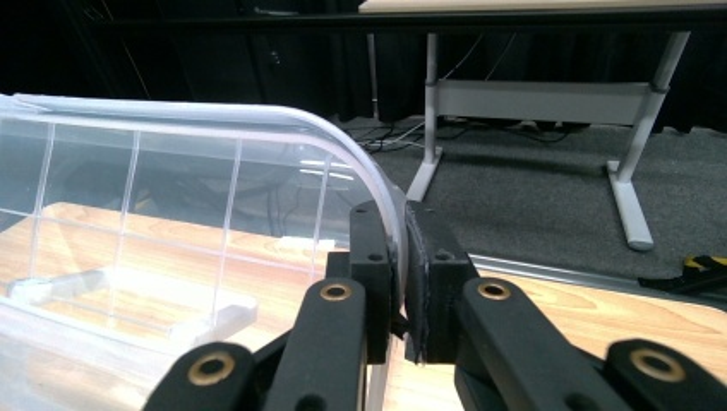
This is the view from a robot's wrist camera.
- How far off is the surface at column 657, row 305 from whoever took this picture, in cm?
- around 31.6 cm
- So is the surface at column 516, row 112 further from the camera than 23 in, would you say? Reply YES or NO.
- YES
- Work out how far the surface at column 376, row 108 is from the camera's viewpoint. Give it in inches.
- around 81.5 in
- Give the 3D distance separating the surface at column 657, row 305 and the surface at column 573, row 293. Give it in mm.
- around 65 mm
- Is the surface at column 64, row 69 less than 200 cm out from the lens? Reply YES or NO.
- YES
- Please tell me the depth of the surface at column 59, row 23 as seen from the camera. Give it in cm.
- around 109.6 cm
